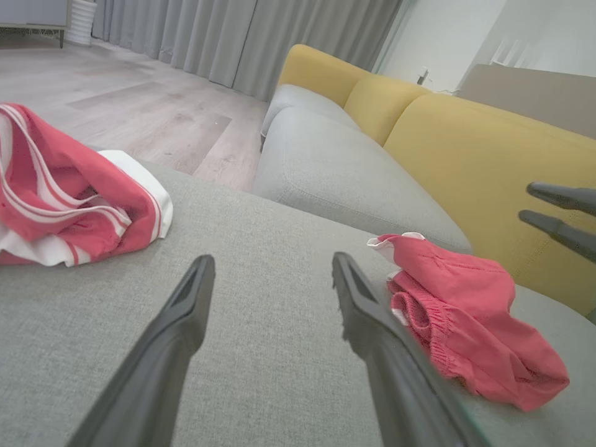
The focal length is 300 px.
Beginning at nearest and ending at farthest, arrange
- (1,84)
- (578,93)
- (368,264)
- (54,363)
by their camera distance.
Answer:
(54,363), (368,264), (578,93), (1,84)

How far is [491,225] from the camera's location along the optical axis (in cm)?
85.1

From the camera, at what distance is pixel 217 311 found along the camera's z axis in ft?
0.80

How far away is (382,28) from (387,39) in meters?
0.16

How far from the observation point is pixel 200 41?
333.5cm

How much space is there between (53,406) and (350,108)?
8.900 feet

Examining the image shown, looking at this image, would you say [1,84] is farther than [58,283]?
Yes

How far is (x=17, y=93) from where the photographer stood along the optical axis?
1294 mm

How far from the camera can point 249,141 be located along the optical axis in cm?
205.1

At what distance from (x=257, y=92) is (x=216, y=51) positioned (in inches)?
24.35

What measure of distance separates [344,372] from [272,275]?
4.38 inches

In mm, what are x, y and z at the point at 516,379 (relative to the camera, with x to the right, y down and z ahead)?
(197, 140, 275)

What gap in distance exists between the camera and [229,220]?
1.203 feet

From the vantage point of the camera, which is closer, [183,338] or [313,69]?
[183,338]

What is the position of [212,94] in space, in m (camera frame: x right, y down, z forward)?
(-0.827, -1.244, 2.891)

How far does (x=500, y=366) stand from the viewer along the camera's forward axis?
10.17 inches

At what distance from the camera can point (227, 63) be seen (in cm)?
346.3

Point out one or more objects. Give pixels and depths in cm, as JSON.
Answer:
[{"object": "garment", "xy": [464, 323], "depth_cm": 27.3}, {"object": "yellow backrest", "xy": [495, 154], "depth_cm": 94.0}]
